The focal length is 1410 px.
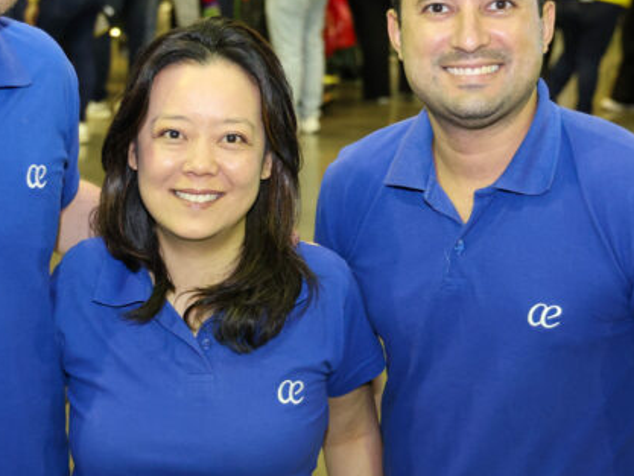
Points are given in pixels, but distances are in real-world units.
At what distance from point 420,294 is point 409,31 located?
352mm

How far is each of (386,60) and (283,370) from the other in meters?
8.77

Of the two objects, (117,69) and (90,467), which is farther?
(117,69)

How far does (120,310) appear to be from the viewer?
177 cm

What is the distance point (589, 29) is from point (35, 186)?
7522mm

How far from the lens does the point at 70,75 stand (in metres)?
2.01

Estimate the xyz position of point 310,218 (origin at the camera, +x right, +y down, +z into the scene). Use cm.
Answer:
(-3, -10, 712)

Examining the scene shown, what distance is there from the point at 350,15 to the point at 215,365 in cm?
930

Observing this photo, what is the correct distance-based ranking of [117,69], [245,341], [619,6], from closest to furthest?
[245,341] → [619,6] → [117,69]

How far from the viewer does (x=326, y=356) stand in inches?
70.4

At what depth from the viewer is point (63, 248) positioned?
81.0 inches

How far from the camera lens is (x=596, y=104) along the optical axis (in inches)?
422

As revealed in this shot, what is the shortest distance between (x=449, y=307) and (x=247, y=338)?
285mm

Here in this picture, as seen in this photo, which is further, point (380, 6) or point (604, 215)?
point (380, 6)

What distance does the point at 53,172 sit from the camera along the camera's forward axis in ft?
6.14

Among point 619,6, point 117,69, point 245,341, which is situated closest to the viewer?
point 245,341

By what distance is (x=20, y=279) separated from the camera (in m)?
1.78

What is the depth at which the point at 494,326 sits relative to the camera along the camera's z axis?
72.2 inches

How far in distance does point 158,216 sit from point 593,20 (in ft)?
24.6

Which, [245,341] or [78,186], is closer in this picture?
[245,341]

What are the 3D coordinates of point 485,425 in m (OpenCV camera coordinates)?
(0.22, 0.24, 1.85)

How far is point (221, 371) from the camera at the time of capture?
173 centimetres

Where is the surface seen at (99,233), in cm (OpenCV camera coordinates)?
(-29, -1, 187)
